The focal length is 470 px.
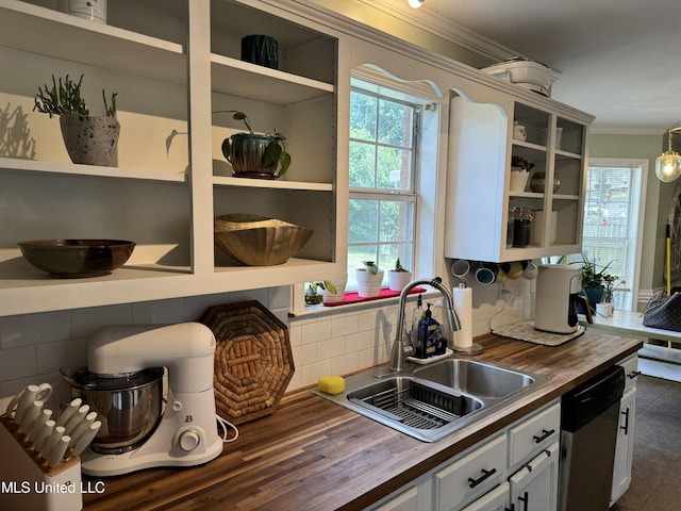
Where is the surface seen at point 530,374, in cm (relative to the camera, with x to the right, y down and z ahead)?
(80, 50, 199)

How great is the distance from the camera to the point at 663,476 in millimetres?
2879

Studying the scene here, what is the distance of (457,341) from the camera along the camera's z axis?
7.52 feet

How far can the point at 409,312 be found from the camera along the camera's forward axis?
2.24 m

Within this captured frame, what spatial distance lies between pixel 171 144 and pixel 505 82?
154 centimetres

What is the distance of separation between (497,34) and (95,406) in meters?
2.46

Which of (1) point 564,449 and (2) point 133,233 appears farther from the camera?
(1) point 564,449

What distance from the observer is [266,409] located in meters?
1.54

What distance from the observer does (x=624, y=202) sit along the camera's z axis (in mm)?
5832

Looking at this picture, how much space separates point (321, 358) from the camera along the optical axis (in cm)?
187

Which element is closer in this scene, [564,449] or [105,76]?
[105,76]

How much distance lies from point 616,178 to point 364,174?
4936 mm

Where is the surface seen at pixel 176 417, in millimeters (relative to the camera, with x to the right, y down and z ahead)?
(-437, 431, 1247)

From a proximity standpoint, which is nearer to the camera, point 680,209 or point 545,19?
point 545,19

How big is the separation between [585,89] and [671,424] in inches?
105

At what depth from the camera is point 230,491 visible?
3.73 ft

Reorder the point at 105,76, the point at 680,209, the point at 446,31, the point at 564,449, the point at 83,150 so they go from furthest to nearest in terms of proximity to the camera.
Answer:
the point at 680,209 → the point at 446,31 → the point at 564,449 → the point at 105,76 → the point at 83,150

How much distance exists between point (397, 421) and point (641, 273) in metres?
5.70

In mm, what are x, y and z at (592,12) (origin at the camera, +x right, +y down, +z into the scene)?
(1180, -1140, 2201)

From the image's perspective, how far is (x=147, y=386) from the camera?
1202 millimetres

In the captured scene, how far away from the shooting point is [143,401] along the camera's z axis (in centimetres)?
120

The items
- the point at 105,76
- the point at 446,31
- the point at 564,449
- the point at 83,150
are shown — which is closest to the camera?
the point at 83,150

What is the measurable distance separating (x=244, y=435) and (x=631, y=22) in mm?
2609
